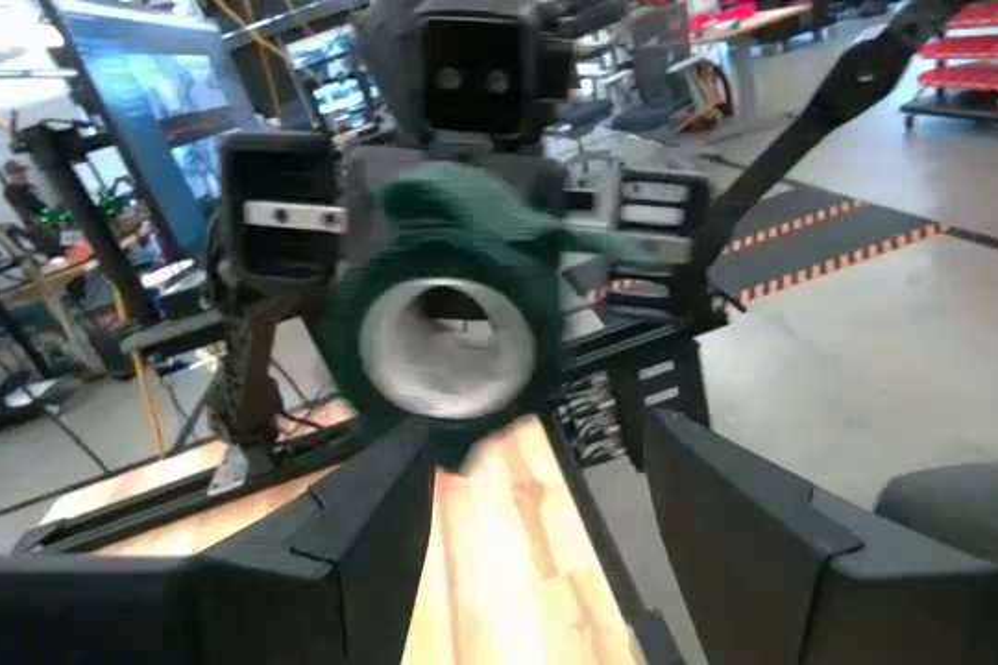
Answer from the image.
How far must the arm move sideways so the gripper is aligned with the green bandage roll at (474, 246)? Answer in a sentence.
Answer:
The side offset from the fingertips to the green bandage roll at (474, 246) works out to 1.4 centimeters to the left.
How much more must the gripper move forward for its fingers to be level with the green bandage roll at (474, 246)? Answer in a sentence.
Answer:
Along where the gripper points, the separation between its tips and the green bandage roll at (474, 246) is 1.6 centimeters.
